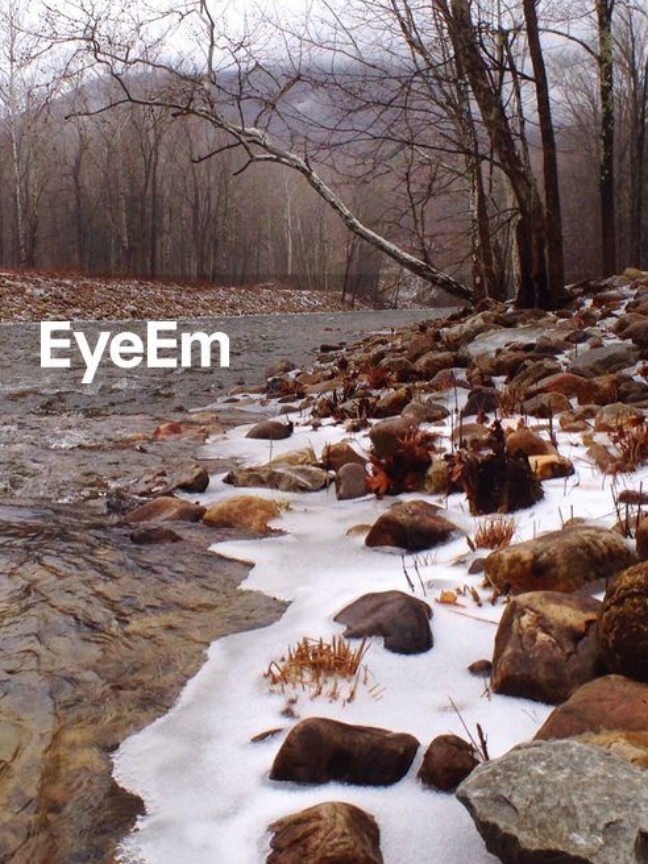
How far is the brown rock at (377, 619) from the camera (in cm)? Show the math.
Opposite edges: (335, 614), (432, 646)
Physical span ~ 32.1 cm
Apparent span = sqrt((432 - 335)**2 + (646 - 614)**2) = 102 px
Focal length ~ 750 px
Distance = focal length * physical span / apparent span = 750 * 32.1 / 102 = 236.0 cm
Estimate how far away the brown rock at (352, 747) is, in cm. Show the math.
Opposite edges: (277, 750), (416, 755)
Physical span ~ 31.7 cm
Apparent span = sqrt((416 - 277)**2 + (755 - 750)**2) = 139 px
Distance = focal length * physical span / apparent span = 750 * 31.7 / 139 = 171.0 cm
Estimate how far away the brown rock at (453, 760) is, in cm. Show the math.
Opposite edges: (467, 739), (424, 786)
Physical span ~ 13.9 cm
Apparent span = sqrt((467 - 424)**2 + (786 - 739)**2) = 64 px
Distance = focal length * physical span / apparent span = 750 * 13.9 / 64 = 162.9 cm
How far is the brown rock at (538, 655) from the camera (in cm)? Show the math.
Opposite edges: (546, 592), (546, 704)
Physical span ~ 29.5 cm
Apparent span = 704 - 592 = 112 px
Distance = focal length * physical span / apparent span = 750 * 29.5 / 112 = 197.5 cm
